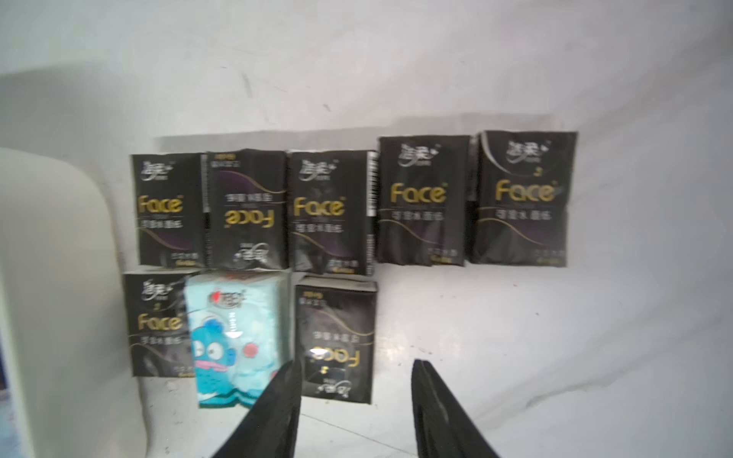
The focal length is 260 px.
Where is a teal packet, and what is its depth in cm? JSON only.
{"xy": [240, 321], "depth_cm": 13.9}
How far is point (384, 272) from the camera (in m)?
0.16
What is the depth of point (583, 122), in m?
0.14
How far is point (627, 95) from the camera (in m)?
0.13
